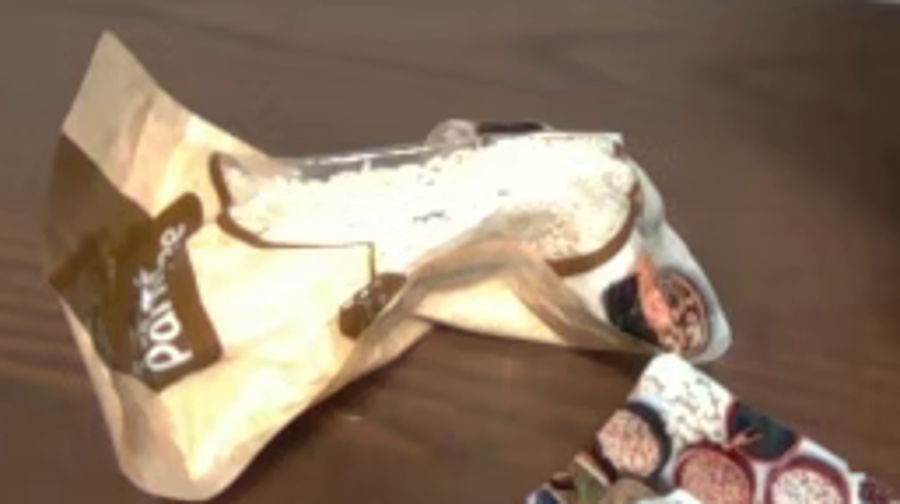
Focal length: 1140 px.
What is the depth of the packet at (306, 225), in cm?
33.0
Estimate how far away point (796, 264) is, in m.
0.400
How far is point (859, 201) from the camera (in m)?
0.434
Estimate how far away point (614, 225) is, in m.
0.326
